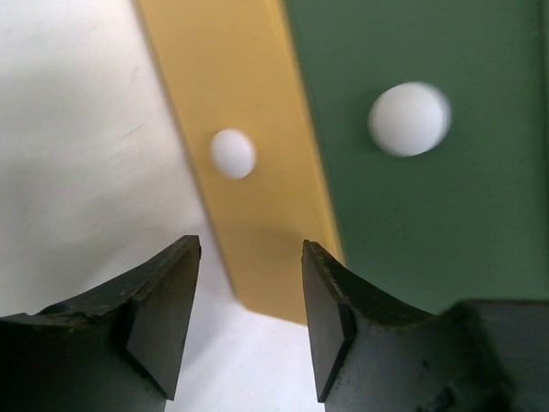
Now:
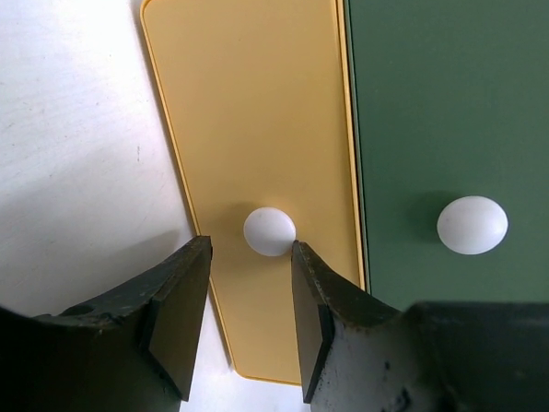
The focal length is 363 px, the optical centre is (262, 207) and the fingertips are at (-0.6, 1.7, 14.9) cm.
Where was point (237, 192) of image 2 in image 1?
[205, 114]
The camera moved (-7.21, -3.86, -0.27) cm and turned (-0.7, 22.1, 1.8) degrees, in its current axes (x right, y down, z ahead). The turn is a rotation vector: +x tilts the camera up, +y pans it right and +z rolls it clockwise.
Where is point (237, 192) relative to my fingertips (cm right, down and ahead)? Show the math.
Same point in image 1: (205, 114)
Lens distortion: small
Corrected for the turn = (205, 114) rotated by (0.7, -22.1, -1.8) degrees = (39, 99)
Disparity in x = 39 - 237 = -198 px
Pixels from centre = 39 - 262 = -223 px
Depth = (focal length · move right - pixels from centre · move ahead) / disparity = (363 · (-7.21) - (-223) · (-0.27)) / (-198) = (-2617.23 - 60.21) / (-198) = -2677.44 / (-198) = 13.5 cm
Right of the camera = (x - centre x) · depth / focal length = (237 - 262) · 13.5 / 363 = -0.9 cm
Down from the camera = (y - centre y) · depth / focal length = (192 - 207) · 13.5 / 363 = -0.6 cm
From the fingertips = (right, down, depth) - fingertips = (-0.9, -0.6, 13.5) - (-0.6, 1.7, 14.9) = (-0.3, -2.3, -1.4) cm
Between the fingers? no
